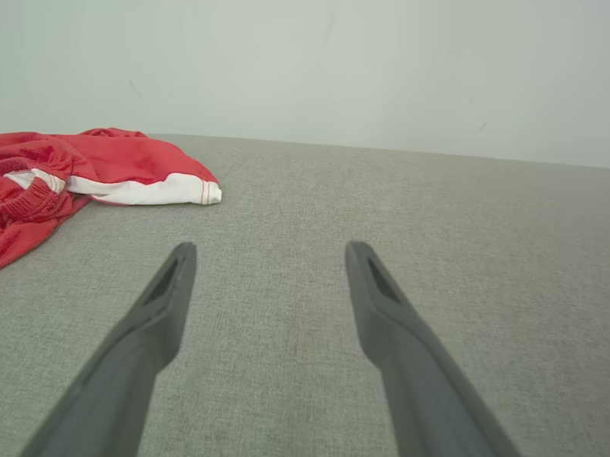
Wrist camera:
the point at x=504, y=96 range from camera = 0.612 m
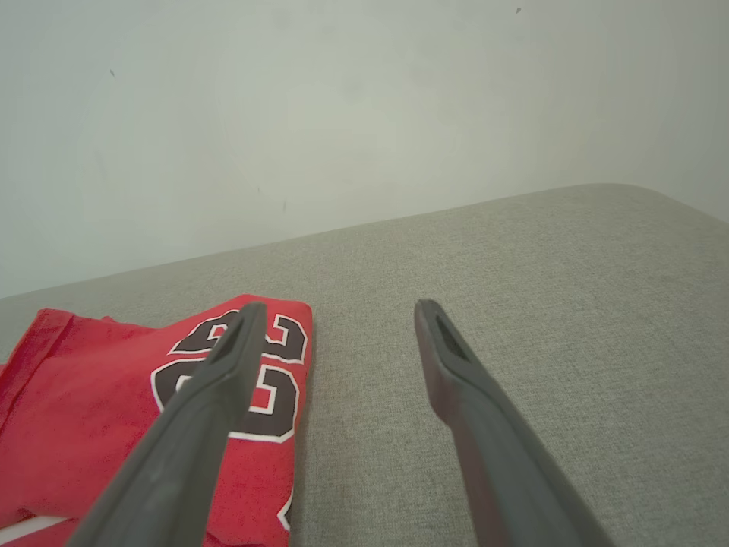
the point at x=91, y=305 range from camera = 0.398 m
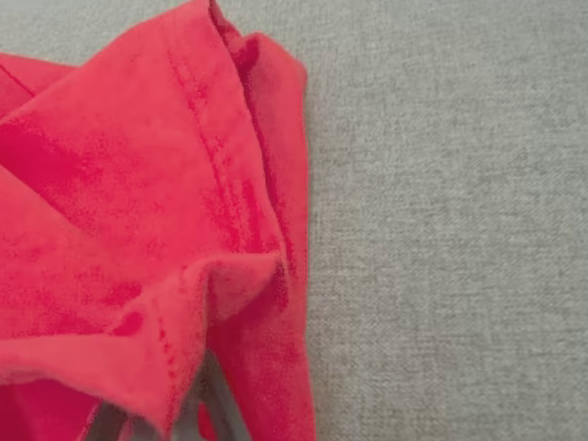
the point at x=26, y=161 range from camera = 0.198 m
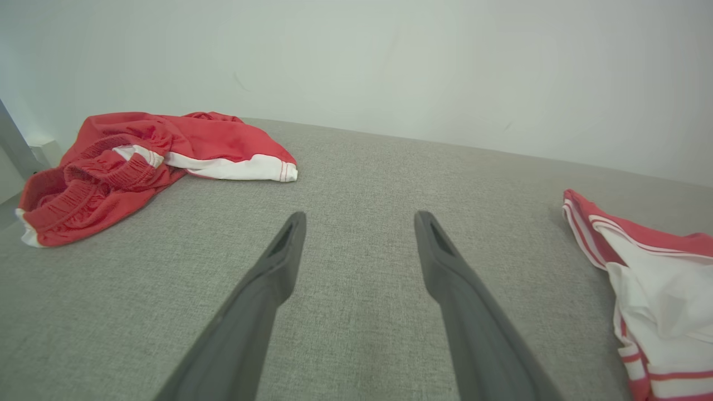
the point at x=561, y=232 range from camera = 0.253 m
